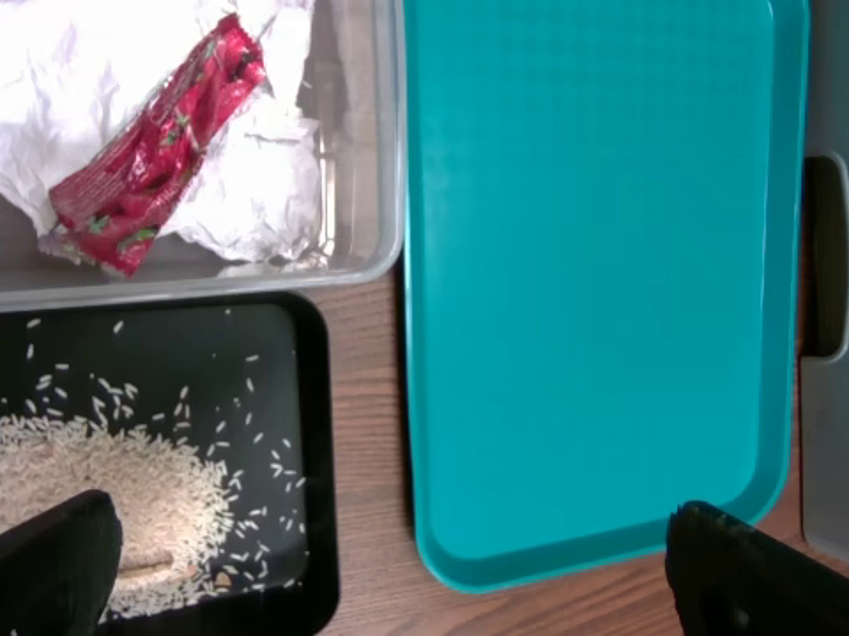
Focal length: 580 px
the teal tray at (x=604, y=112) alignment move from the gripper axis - 5.3 in right, 1.2 in up.
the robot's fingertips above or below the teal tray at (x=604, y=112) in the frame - Below.
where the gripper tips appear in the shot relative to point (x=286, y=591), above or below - Above.
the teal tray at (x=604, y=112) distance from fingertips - 13.8 in.
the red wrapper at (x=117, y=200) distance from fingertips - 8.0 in.
